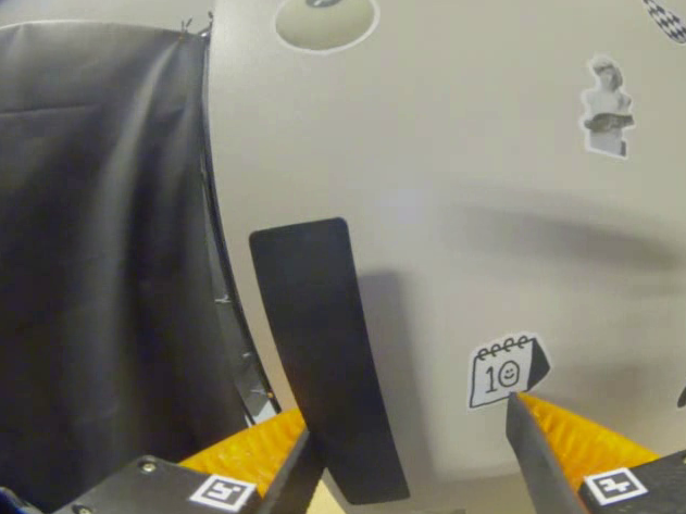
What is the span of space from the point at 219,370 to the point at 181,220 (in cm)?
53.8

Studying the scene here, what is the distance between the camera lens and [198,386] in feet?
3.341

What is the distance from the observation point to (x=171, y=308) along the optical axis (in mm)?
1000

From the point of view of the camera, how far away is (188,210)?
103.1cm

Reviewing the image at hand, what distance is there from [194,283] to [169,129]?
0.552 m

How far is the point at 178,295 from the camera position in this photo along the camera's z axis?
101.5 cm

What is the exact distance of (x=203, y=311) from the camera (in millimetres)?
1045

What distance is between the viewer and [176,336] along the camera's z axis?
1005 mm

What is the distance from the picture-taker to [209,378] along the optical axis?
102.9 centimetres

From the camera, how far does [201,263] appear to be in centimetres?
105.2

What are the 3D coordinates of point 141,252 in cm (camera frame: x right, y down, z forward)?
(-60.4, -1.8, 94.1)

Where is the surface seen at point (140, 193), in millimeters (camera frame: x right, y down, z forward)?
(-610, -208, 922)
